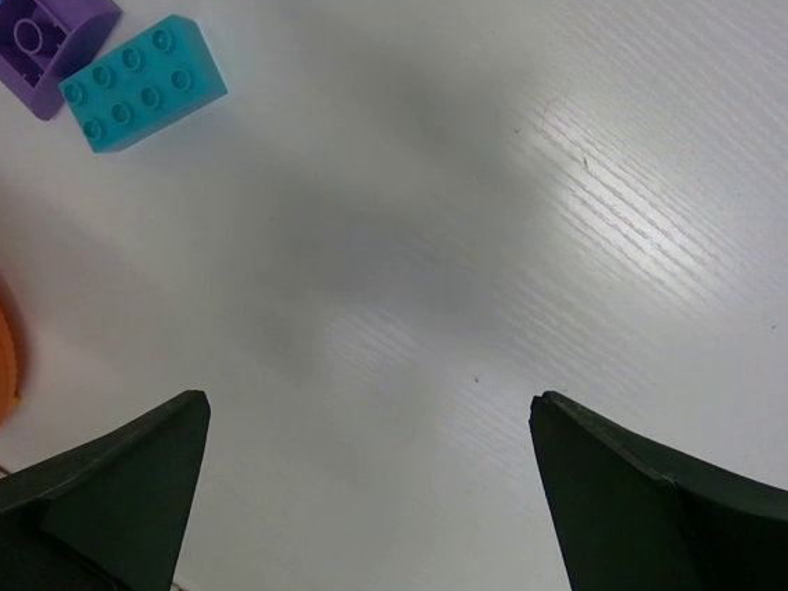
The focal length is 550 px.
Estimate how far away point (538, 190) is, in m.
0.23
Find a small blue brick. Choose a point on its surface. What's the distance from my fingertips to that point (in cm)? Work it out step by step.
Where the fingertips would meet: pixel (367, 402), depth: about 14.9 cm
Small blue brick: pixel (160, 76), depth: about 22.4 cm
Forward = object depth - fingertip depth = 22.4 - 14.9 = 7.5 cm
Right of the fingertips: about -8.7 cm
Down from the fingertips: about -12.3 cm
Total distance = sqrt(forward^2 + right^2 + down^2) = sqrt(7.5^2 + (-8.7)^2 + (-12.3)^2) = 16.8 cm
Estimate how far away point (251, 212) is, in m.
0.26
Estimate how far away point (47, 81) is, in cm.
23.3
